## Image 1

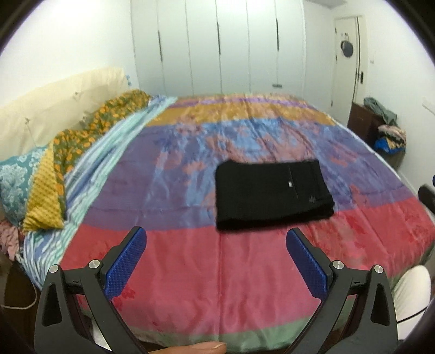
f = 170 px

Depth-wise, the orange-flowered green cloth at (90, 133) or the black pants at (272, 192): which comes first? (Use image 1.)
black pants
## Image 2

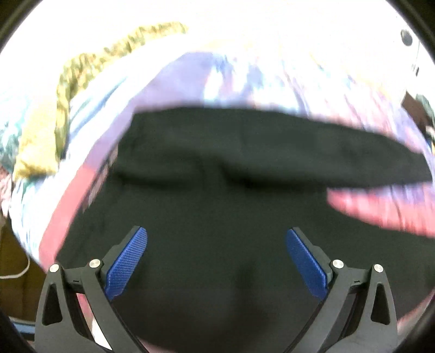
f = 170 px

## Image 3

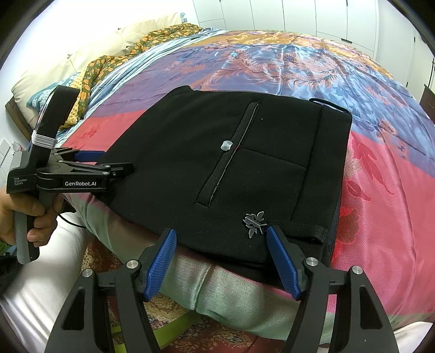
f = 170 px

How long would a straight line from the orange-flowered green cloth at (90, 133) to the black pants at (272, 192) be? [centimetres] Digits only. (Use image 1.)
97.0
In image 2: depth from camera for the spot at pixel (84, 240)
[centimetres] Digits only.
17.1
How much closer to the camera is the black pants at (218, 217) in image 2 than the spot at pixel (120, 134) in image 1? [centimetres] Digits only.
56.9
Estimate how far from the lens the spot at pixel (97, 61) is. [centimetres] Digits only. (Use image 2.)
40.8
